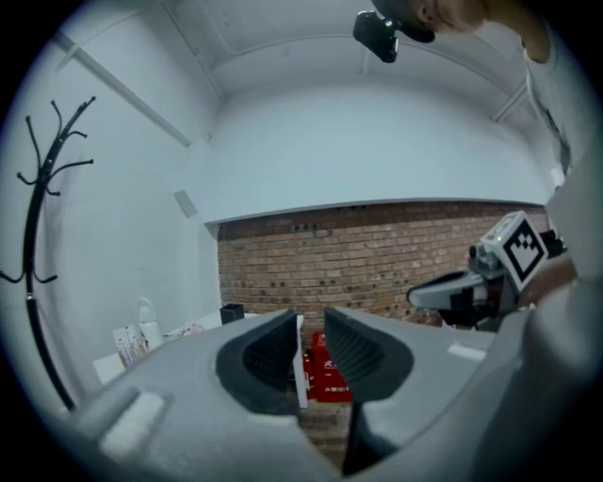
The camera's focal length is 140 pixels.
Operator: what depth is the surface at (369, 130) at
No need to be exact.
Robot: About 0.86 meters.
Operator: Quick sanity check: the holder located at (233, 313) more than 0.3 meters out from the camera? Write 1 for yes and 0 for no.
Robot: 1
Operator: Could you estimate how far the surface at (265, 120) is from the camera? No need to be exact.
Robot: About 1.01 meters.
Operator: Tell me if the surface at (330, 120) is nearer to the camera than 0.6 meters. Write 1 for yes and 0 for no.
Robot: 0
Operator: How much more distant than the surface at (236, 336) is the surface at (216, 297)? No need to be exact.
Robot: About 0.94 meters.
Operator: Depth reading at the surface at (382, 270)? No need to be exact.
Robot: About 0.89 meters.
Operator: distance camera the surface at (340, 249)
No need to be exact.
Robot: About 0.95 meters.
Operator: How long would a straight line from the surface at (236, 336) to the surface at (369, 130) be? No need to be exact.
Robot: About 1.29 meters.
